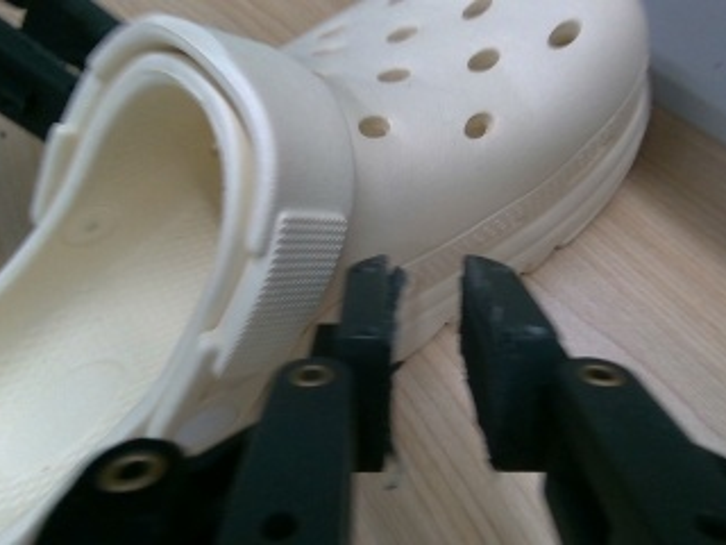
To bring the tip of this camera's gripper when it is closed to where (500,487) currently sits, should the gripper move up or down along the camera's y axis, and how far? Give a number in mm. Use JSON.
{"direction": "down", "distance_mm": 56}

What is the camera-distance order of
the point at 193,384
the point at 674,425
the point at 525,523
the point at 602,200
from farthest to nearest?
the point at 602,200
the point at 525,523
the point at 193,384
the point at 674,425

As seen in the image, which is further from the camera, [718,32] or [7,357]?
[718,32]

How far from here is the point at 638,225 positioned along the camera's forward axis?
6.40 inches

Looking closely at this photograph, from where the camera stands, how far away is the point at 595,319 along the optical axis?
153 millimetres

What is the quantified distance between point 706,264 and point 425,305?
0.10 metres

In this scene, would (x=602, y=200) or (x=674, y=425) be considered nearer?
(x=674, y=425)

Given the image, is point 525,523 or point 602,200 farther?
point 602,200

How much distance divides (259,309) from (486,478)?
92mm

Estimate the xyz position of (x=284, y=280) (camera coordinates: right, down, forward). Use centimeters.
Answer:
(-1.4, 0.1, 9.1)

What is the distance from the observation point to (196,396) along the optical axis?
0.09m

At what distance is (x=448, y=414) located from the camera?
0.500 feet

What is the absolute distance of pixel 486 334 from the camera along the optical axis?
0.08 meters

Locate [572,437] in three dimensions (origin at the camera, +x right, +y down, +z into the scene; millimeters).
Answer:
(28, 22, 64)

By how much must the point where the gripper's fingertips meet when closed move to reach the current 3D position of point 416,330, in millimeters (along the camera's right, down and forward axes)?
(1, 11, 33)

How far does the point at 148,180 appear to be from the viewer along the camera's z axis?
14.2 centimetres

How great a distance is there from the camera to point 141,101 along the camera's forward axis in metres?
0.12

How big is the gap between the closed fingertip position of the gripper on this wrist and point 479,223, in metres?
0.03

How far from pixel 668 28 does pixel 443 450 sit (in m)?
0.18

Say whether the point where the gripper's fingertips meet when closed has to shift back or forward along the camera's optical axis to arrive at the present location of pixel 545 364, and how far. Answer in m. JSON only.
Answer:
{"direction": "back", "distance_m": 0.038}

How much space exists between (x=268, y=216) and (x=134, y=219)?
0.08 m

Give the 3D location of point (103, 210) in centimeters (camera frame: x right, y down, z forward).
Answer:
(-7.3, -1.8, 14.3)

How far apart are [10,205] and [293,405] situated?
24.5 cm

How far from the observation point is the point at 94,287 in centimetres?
15.0

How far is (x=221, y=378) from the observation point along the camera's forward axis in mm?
84

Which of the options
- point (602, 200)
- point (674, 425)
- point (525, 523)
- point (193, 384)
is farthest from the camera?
point (602, 200)

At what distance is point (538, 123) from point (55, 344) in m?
0.15
